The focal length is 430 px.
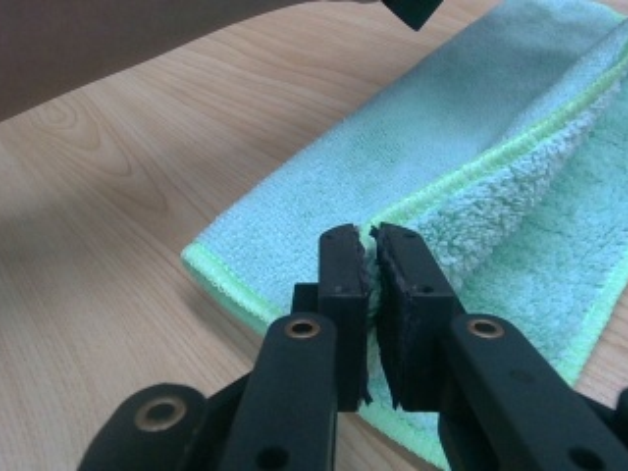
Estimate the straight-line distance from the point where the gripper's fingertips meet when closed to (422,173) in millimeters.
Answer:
78

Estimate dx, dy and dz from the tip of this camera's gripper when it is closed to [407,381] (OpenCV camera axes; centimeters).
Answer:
(0.3, 1.9, -3.7)

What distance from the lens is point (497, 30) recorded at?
22.4 cm

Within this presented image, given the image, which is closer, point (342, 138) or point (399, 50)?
point (342, 138)

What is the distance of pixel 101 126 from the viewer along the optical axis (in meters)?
0.26

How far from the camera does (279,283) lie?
130 millimetres

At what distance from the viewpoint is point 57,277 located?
182mm

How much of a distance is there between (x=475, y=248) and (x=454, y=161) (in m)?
0.07

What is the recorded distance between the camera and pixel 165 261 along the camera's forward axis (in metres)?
0.18

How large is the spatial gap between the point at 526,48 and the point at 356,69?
92mm

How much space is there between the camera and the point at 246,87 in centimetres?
26.0

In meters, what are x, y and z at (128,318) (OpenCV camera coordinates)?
(-0.069, 0.031, 0.161)

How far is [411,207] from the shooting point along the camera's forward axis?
116mm

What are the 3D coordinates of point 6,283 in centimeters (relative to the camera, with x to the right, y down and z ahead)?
(-13.0, 2.0, 18.5)

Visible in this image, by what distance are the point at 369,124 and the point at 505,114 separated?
0.06 meters

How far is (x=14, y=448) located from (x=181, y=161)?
0.447ft

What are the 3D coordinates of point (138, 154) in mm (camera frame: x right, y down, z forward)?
(-94, -44, 233)

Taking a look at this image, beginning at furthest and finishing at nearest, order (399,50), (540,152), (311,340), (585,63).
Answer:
(399,50) > (585,63) > (540,152) > (311,340)

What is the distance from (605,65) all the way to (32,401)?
24.2 centimetres

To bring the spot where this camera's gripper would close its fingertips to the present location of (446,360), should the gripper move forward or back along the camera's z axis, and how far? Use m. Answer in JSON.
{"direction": "back", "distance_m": 0.041}

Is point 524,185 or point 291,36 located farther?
point 291,36

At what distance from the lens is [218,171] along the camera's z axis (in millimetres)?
210

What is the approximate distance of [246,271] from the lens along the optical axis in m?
0.13

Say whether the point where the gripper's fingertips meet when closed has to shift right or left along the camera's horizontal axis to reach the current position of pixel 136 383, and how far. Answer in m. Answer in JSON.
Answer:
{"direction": "left", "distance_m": 0.072}

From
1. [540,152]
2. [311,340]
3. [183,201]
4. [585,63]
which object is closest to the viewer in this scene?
[311,340]

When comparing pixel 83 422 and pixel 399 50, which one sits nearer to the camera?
pixel 83 422

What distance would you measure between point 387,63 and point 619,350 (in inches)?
7.52
